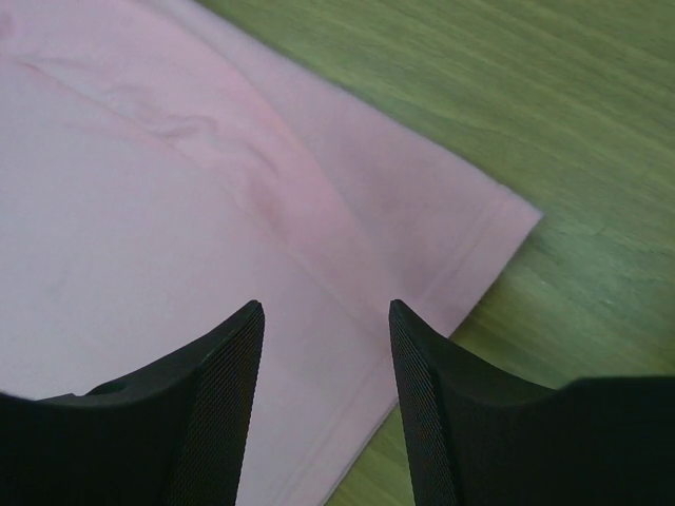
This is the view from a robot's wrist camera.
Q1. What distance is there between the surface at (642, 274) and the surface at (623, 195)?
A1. About 3.6 cm apart.

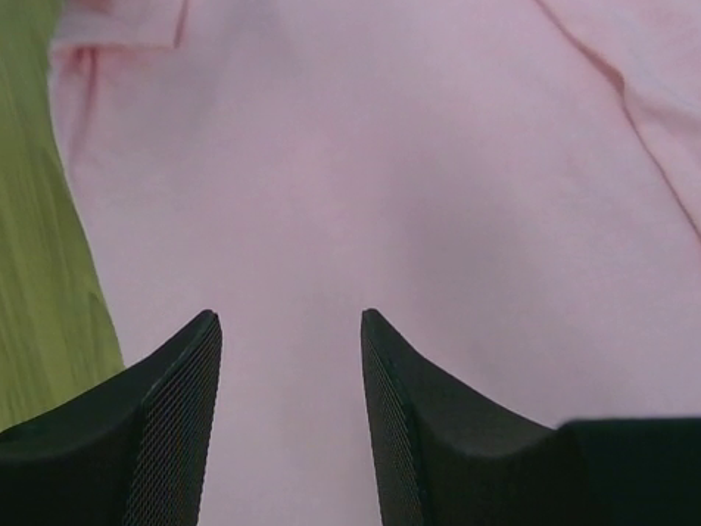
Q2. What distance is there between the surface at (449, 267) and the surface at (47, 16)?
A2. About 30.4 cm apart.

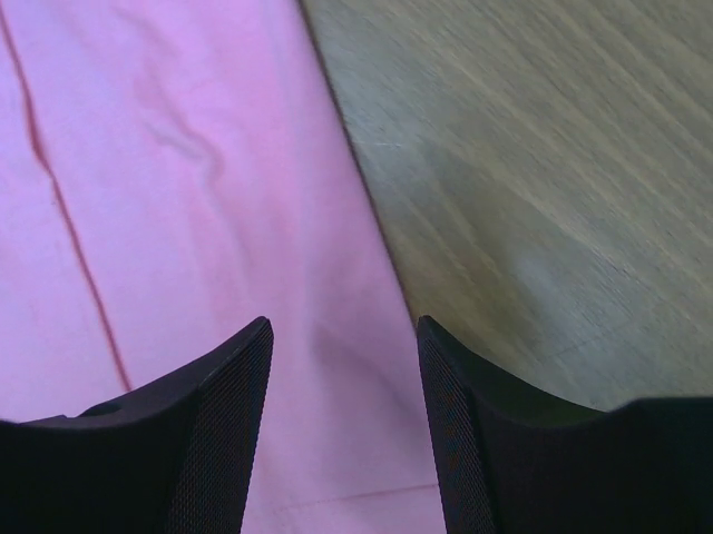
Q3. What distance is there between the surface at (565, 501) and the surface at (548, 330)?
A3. About 13.0 cm apart.

